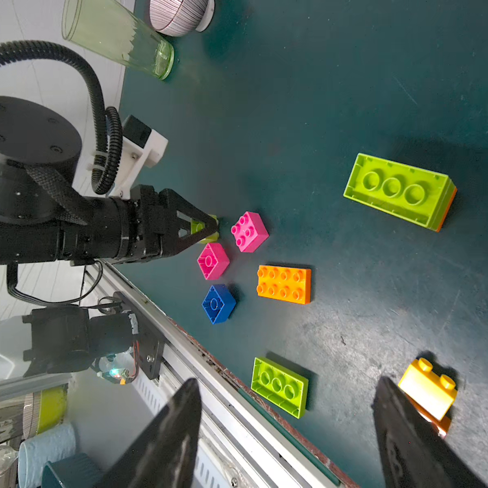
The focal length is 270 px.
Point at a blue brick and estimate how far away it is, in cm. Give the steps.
Location: (218, 303)
Endpoints: (209, 290), (227, 317)
Size in pixels = sqrt((227 - 209)**2 + (317 - 290)**2) = 32 px
Physical size ~ 4.0 cm
Depth = focal length * physical size / size in pixels = 270 * 4.0 / 32 = 33.8 cm
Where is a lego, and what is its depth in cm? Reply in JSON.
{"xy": [413, 194], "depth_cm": 18.6}
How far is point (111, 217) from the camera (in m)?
0.253
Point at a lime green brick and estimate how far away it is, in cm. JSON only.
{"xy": [197, 226], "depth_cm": 33.3}
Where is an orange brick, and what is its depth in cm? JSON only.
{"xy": [283, 283], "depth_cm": 28.1}
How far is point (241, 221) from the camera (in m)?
0.312
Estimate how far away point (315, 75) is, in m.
0.290
